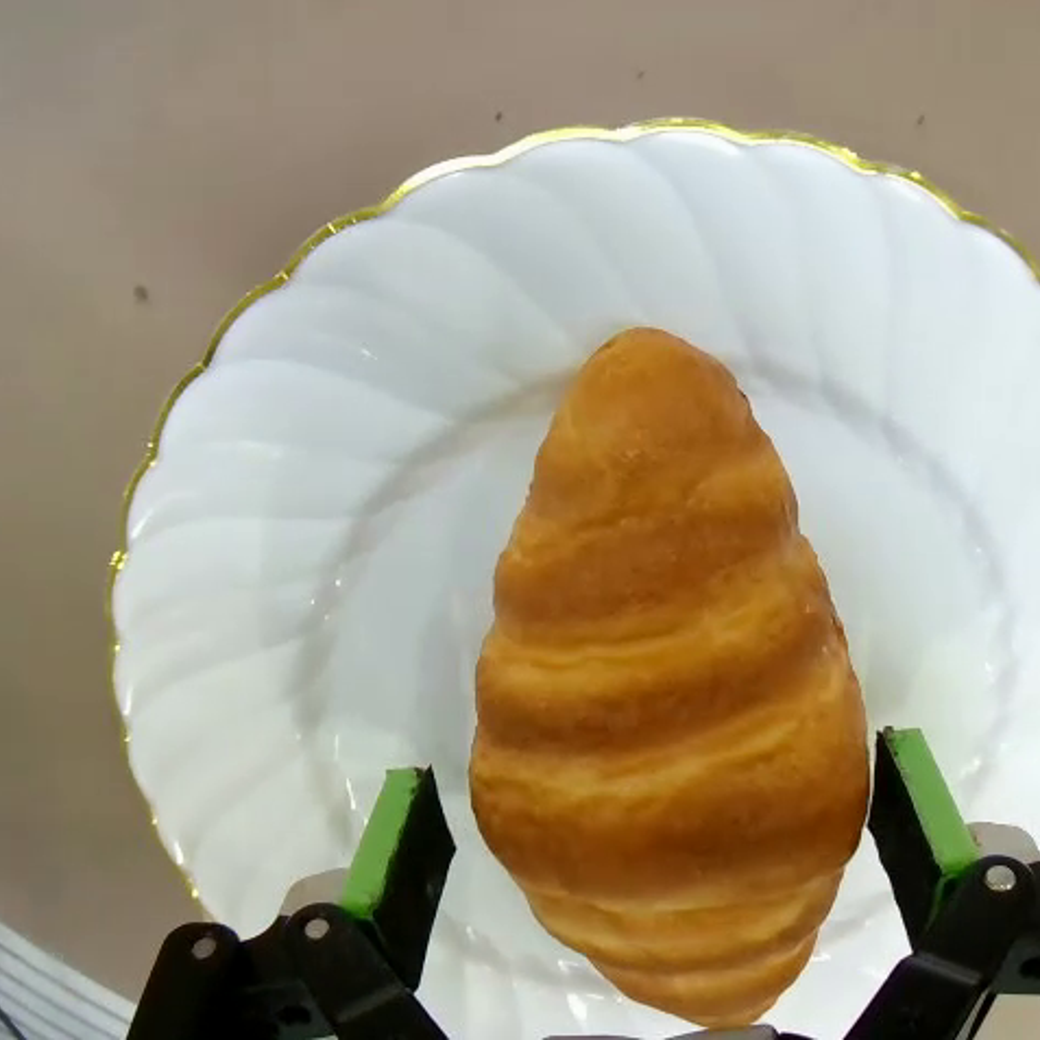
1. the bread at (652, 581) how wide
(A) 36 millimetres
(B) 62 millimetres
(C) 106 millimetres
B
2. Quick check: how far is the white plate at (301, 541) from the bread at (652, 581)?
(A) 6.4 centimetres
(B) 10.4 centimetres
A
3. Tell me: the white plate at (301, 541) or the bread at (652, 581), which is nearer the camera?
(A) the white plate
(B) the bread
B
